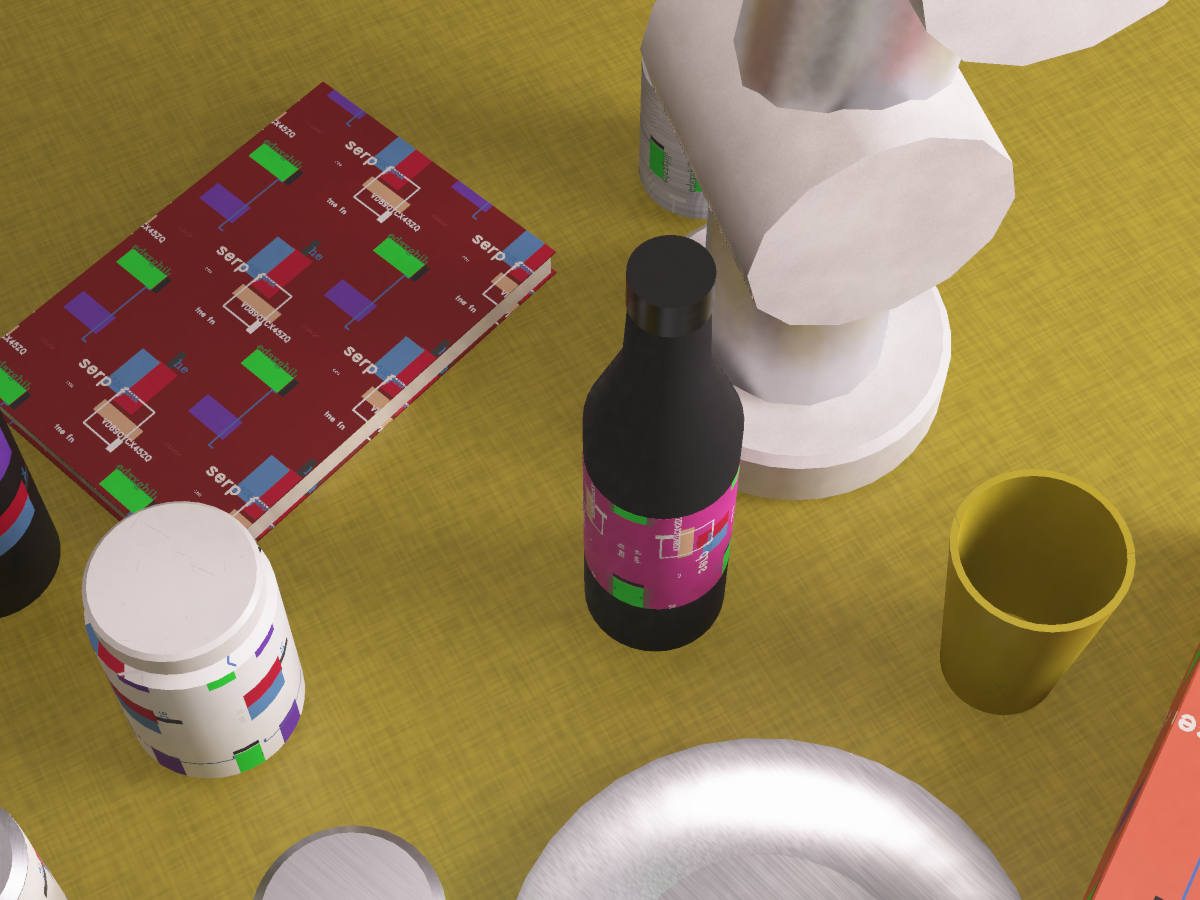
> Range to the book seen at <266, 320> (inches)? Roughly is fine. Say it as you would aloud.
Thirty-seven inches
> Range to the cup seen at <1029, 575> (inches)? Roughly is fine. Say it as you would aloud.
Thirty-four inches
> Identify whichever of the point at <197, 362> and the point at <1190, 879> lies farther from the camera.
The point at <197, 362>
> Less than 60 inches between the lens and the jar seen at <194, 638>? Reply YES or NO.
YES
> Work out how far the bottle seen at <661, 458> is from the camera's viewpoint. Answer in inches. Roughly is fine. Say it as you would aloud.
Twenty-nine inches
